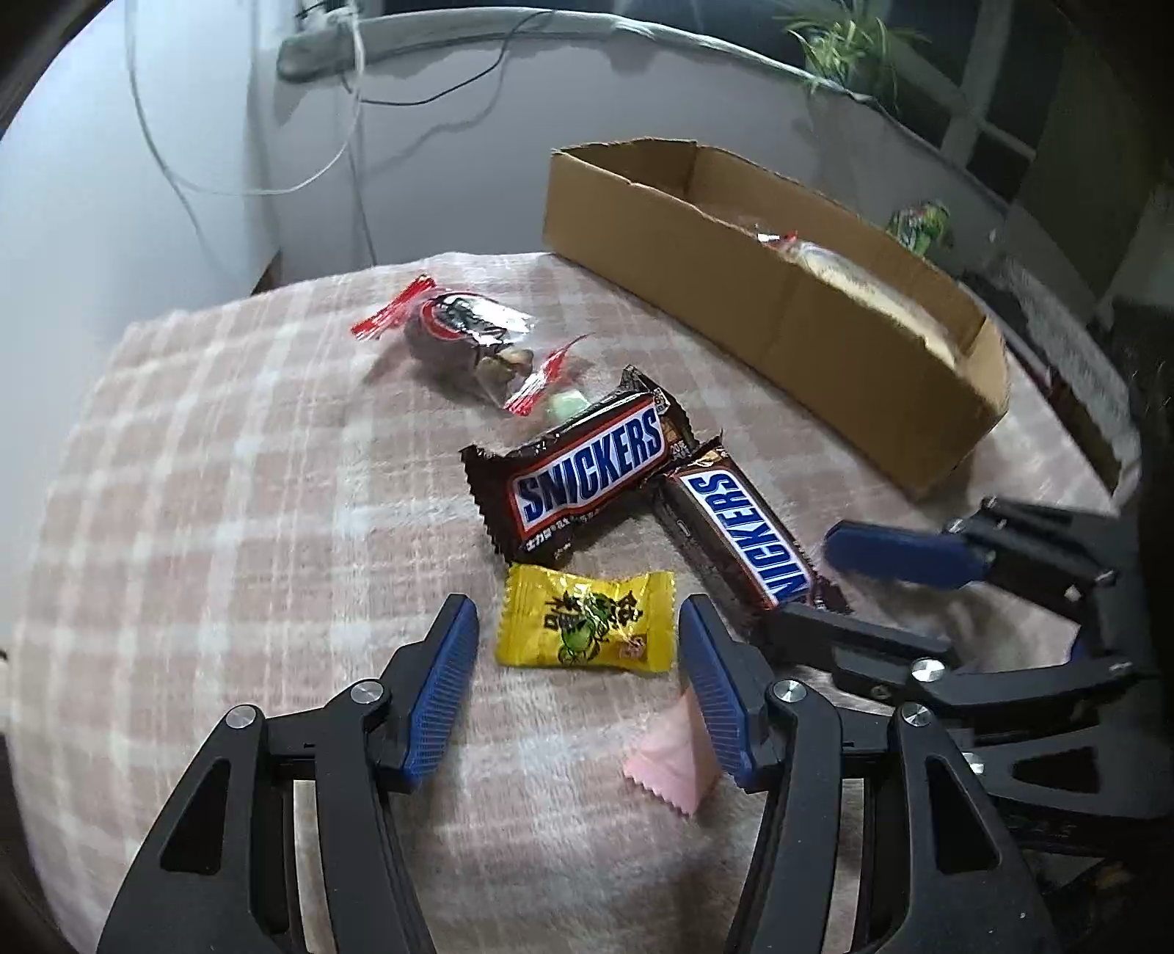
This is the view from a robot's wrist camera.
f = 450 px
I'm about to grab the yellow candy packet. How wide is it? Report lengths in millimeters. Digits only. 24
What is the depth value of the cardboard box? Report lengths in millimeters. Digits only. 181
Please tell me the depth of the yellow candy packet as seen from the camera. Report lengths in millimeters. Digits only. 115
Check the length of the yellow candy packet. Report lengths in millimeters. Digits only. 46
